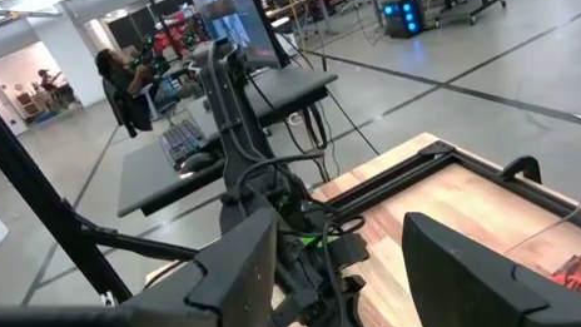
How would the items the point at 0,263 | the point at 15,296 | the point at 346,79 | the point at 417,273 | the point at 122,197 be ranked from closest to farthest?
the point at 417,273 → the point at 122,197 → the point at 15,296 → the point at 0,263 → the point at 346,79

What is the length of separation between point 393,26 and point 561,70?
8.570 ft

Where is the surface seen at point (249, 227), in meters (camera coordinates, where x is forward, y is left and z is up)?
(0.092, 0.009, -0.014)

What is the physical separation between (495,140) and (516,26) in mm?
2259

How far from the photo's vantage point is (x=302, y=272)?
453 mm

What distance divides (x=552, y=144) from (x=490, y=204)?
199.0 centimetres

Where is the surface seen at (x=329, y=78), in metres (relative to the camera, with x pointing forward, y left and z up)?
(1.322, -0.130, 0.279)

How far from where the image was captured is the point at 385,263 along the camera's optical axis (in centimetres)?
69.5

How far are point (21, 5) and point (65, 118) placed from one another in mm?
1463

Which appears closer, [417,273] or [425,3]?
[417,273]

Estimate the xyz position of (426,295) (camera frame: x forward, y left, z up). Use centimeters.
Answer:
(8.9, -3.0, -2.9)

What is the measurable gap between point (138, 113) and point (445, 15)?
153.02 inches

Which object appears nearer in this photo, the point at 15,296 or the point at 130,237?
the point at 130,237

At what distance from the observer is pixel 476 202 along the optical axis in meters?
0.741

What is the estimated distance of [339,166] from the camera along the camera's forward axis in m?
2.981

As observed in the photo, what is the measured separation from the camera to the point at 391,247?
2.386ft

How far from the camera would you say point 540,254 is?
0.585 m

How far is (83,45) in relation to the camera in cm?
512.4

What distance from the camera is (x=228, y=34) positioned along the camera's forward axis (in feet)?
4.600

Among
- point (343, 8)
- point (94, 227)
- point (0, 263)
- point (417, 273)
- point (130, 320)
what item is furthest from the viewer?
point (343, 8)

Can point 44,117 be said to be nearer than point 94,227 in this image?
No

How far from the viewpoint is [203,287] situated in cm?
6.5

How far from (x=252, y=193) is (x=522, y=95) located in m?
3.078
